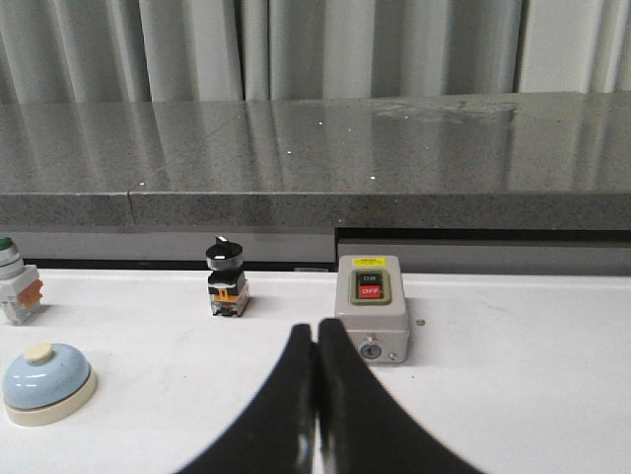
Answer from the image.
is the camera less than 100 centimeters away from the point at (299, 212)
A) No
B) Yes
B
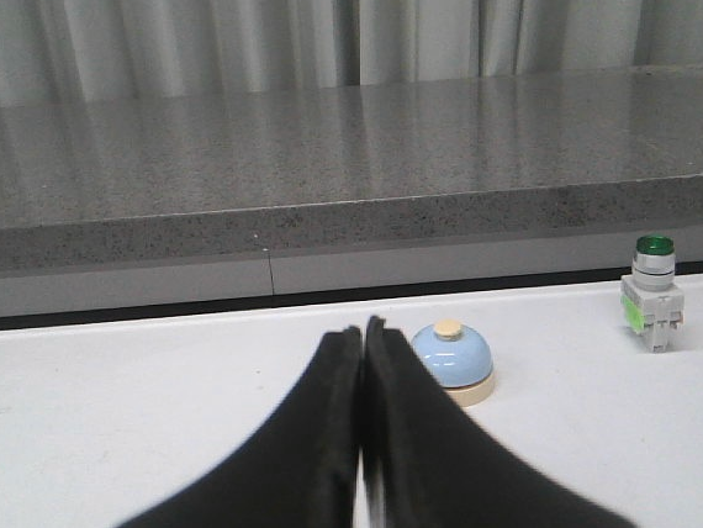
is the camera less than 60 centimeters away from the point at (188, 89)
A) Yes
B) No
B
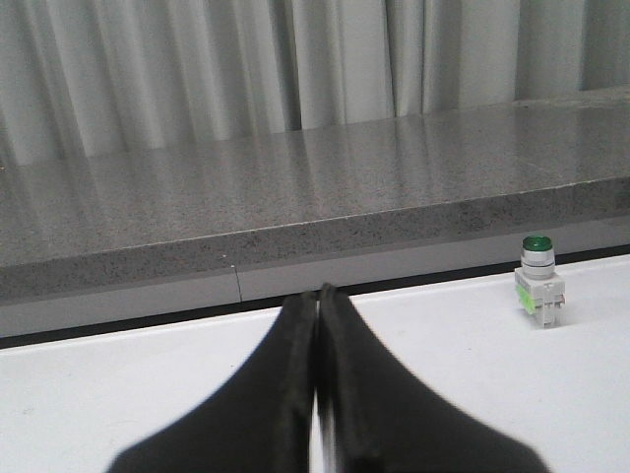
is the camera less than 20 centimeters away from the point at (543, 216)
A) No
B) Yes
A
